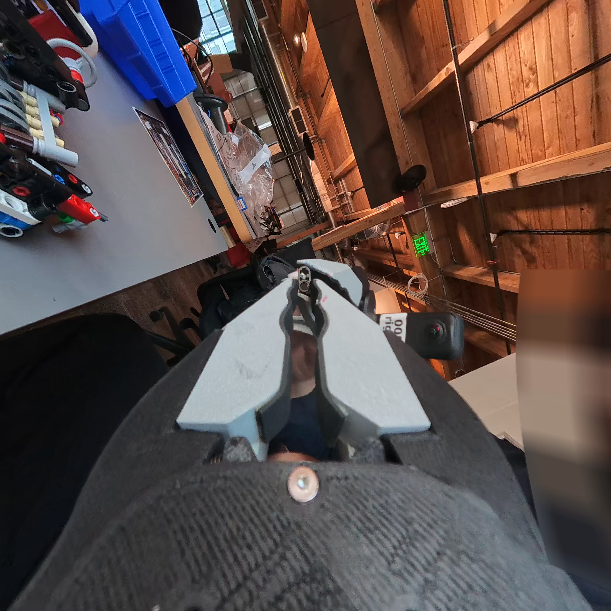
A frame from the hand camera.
What's the depth to the point at (64, 472)?
A) 0.9 in B) 4.1 in C) 1.9 in D) 8.9 in
D
Am I right that the point at (172, 544) is closer to the camera than the point at (497, 227), or not?
A) Yes B) No
A
Say which is more distant from the camera: the point at (345, 356) or the point at (452, 142).
A) the point at (345, 356) B) the point at (452, 142)
B
From the camera, how far is the point at (368, 78)?
A) 140.4 in B) 67.7 in
A
How much distance separates the camera from the point at (117, 359)?
A) 6.0 in B) 12.1 in
B
What's the spatial distance between the point at (497, 227) and the point at (345, 356)?
A) 52.0 in B) 92.2 in C) 163.4 in
C
